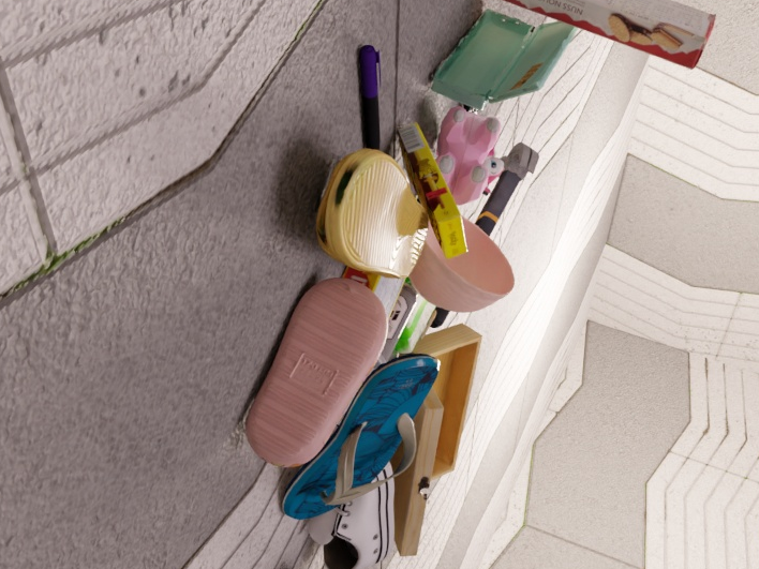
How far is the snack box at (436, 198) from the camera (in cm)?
103.8
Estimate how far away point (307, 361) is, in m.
0.913
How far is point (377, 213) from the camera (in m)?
0.888
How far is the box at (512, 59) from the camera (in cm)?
114.6
